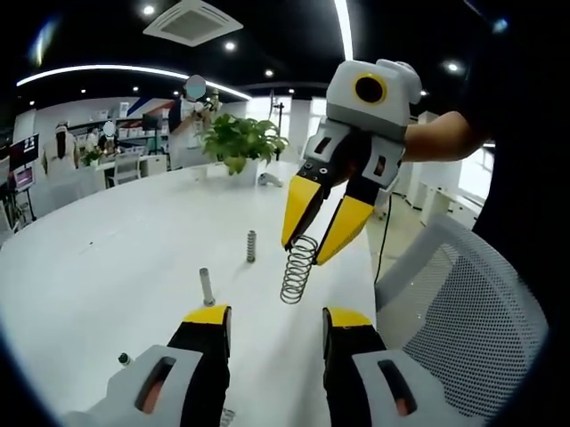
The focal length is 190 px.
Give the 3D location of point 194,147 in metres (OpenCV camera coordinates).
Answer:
(-0.688, -0.578, 1.294)

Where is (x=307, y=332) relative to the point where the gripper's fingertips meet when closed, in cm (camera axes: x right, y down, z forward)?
(2.8, 7.8, 8.4)

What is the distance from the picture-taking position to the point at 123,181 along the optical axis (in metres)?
2.048

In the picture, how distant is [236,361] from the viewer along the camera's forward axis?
0.504 ft

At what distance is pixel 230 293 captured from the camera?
0.250 metres

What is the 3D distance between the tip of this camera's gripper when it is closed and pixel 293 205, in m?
0.068

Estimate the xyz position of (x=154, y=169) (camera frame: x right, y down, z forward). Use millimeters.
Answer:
(-2069, -831, 2478)

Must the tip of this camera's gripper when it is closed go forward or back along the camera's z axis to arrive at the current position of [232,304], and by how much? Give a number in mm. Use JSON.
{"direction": "forward", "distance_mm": 115}

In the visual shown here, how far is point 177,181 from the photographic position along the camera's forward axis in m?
0.870

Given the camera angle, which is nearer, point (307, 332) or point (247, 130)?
point (307, 332)

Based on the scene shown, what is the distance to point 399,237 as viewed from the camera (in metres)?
2.379

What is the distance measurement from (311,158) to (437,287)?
0.812ft

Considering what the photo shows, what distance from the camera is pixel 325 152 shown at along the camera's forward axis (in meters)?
0.140

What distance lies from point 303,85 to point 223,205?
189.97 inches

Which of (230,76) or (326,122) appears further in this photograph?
(230,76)

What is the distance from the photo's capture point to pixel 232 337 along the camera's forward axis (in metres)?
0.182

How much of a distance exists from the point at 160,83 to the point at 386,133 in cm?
586.7

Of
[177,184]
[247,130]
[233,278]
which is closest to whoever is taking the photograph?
[233,278]

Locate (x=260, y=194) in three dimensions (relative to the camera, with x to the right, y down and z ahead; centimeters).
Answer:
(-8.3, -10.1, 72.2)

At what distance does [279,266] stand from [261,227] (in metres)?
0.158

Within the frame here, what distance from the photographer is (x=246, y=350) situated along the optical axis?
17.0 cm

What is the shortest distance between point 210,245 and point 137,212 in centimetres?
33.7

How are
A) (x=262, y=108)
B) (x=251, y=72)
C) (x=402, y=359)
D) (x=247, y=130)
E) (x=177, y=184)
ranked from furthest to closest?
1. (x=262, y=108)
2. (x=251, y=72)
3. (x=177, y=184)
4. (x=247, y=130)
5. (x=402, y=359)

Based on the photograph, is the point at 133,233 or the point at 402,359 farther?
the point at 133,233

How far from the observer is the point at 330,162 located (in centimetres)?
13.4

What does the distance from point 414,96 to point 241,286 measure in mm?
318

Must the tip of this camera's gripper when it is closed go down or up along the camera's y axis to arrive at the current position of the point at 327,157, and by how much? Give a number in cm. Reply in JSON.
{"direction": "up", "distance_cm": 10.7}
